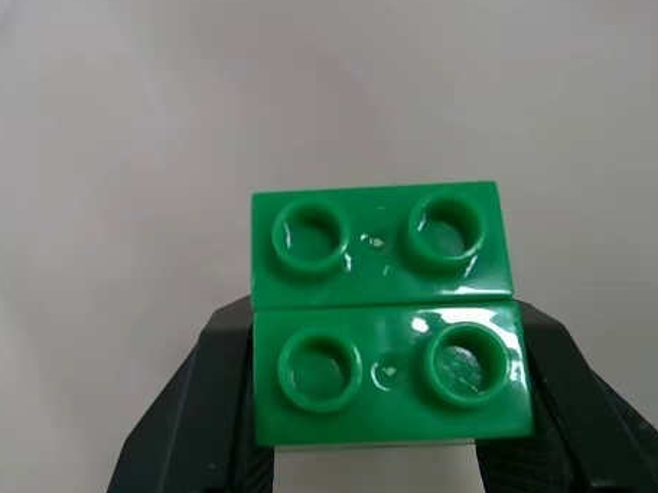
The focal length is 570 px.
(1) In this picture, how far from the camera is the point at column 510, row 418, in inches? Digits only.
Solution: 2.7
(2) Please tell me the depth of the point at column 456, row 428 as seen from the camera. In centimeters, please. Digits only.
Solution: 6.7
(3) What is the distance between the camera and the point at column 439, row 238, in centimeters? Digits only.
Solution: 7.8
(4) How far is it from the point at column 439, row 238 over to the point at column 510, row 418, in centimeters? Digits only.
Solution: 2.5
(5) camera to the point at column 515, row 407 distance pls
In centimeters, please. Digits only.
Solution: 6.8
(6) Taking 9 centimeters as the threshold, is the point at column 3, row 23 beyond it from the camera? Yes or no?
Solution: yes
